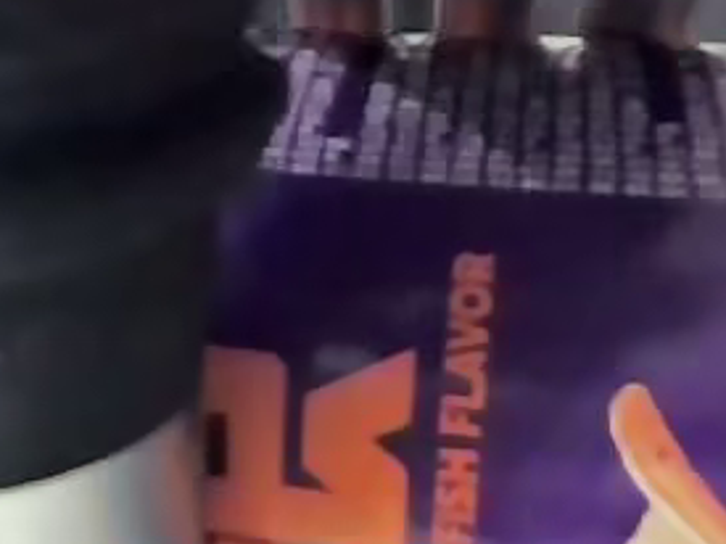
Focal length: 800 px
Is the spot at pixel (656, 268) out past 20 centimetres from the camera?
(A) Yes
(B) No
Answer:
B
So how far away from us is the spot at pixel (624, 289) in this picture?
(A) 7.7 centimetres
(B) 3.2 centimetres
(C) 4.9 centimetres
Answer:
A
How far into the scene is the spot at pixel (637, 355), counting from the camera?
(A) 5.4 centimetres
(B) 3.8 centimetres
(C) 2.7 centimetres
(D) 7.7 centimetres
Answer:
D
